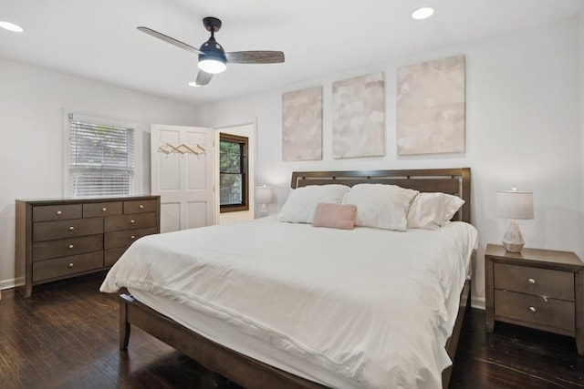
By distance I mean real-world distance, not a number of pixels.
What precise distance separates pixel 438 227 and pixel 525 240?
0.84 m

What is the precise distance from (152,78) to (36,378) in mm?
3434

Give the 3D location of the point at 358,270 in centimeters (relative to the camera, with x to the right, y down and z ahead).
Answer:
(31, 35, 136)

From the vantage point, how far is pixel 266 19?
2473 millimetres

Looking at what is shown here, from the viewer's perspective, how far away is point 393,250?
171cm

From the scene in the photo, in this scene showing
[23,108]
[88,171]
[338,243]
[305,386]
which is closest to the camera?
[305,386]

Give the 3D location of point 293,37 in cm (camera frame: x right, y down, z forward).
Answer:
(1, -149, 279)

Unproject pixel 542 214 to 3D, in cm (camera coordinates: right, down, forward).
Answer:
(219, 18, 256)

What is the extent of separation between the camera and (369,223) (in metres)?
2.64

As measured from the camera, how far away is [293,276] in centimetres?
133

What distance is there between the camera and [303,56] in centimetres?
320

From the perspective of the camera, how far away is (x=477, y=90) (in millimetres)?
2818

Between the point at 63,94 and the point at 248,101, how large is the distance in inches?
93.9

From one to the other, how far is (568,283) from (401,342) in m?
1.96

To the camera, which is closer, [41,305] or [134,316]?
[134,316]

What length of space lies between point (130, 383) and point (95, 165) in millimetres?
3302

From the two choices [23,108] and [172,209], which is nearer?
[23,108]

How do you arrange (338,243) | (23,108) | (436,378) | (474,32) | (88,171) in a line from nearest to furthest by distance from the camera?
1. (436,378)
2. (338,243)
3. (474,32)
4. (23,108)
5. (88,171)

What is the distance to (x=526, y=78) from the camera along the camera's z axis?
103 inches

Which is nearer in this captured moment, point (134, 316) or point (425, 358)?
point (425, 358)

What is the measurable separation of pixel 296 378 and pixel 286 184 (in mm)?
3101

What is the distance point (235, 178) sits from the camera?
6.33 meters

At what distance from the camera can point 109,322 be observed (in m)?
2.51
